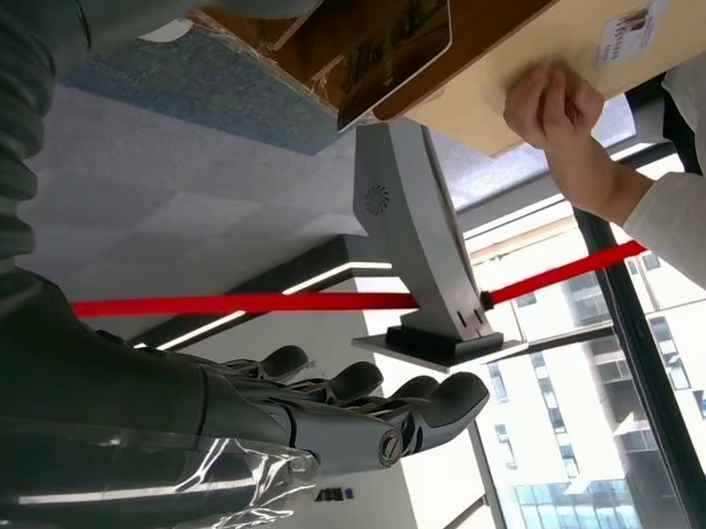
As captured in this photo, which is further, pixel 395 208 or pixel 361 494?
pixel 361 494

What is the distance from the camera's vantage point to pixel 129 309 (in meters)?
0.783

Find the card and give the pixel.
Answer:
(629, 33)

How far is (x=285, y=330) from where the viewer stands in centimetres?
385.2

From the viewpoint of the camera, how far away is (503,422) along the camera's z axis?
3965 millimetres

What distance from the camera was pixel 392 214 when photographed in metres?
1.412

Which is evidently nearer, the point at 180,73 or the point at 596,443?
the point at 180,73

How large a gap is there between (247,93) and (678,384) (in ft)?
10.823

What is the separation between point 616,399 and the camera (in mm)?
3456

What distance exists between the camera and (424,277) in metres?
1.339

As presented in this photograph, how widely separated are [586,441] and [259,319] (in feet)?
9.038

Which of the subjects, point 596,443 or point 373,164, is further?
point 596,443

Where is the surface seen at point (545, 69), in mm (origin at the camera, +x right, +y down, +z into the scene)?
(200, -203, 493)

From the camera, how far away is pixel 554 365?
3.736 metres

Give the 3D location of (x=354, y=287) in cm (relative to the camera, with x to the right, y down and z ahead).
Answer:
(1.2, 16.2, 340.7)

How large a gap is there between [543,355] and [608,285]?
77.2 cm

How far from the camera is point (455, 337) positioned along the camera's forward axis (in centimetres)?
127.3

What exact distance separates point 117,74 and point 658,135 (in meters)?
1.441
